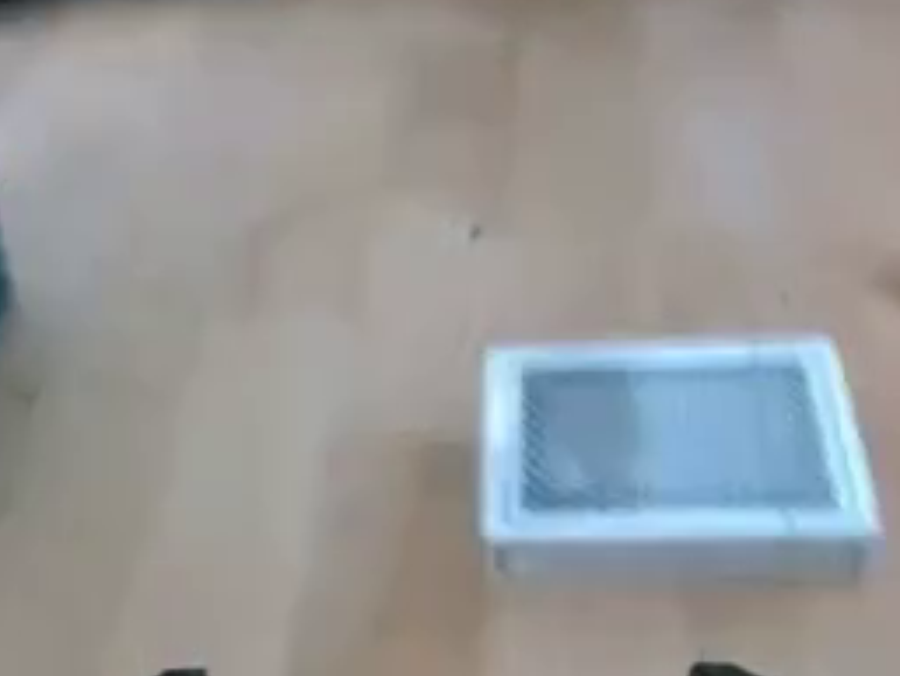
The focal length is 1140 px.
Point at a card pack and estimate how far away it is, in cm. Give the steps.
Position in the image: (670, 450)
Endpoints: (480, 453), (866, 449)
Apparent size = sqrt((866 - 480)^2 + (453 - 449)^2) = 386 px
Physical size ≈ 9.2 cm
Depth = focal length * physical size / apparent size = 1140 * 9.2 / 386 = 27.2 cm
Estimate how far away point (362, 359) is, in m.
0.343
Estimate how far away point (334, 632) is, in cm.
28.1
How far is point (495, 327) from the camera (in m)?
0.343
